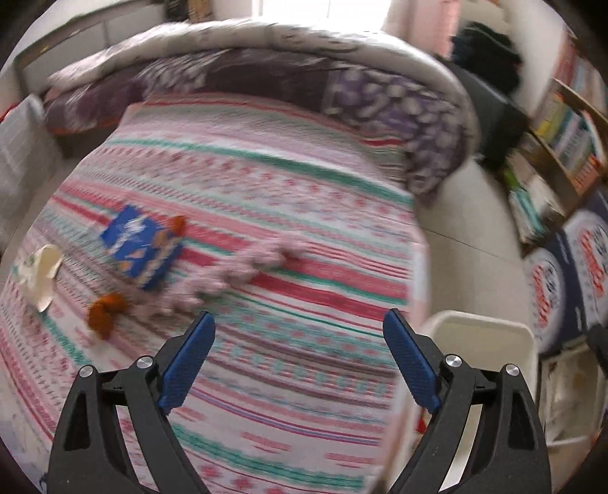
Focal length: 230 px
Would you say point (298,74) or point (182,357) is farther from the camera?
That would be point (298,74).
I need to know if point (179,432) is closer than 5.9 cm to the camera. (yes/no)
no
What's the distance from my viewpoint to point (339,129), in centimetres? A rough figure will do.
It's about 37 cm away.
